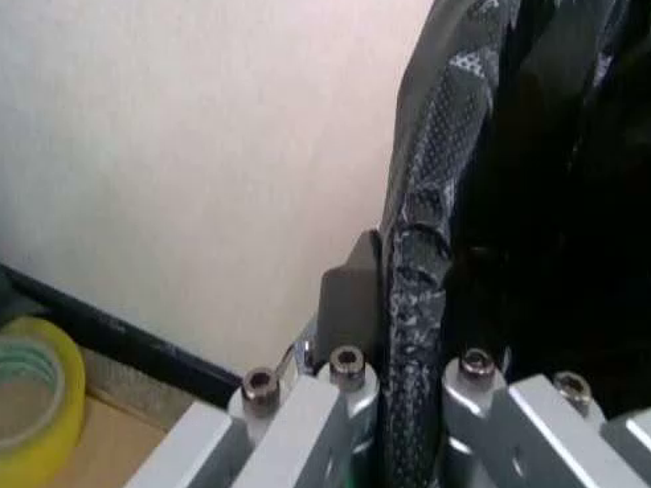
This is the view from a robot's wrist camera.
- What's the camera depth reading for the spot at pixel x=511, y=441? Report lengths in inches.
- 3.0 in
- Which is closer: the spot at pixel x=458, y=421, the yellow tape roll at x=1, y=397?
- the spot at pixel x=458, y=421
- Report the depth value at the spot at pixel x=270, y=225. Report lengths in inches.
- 17.2 in
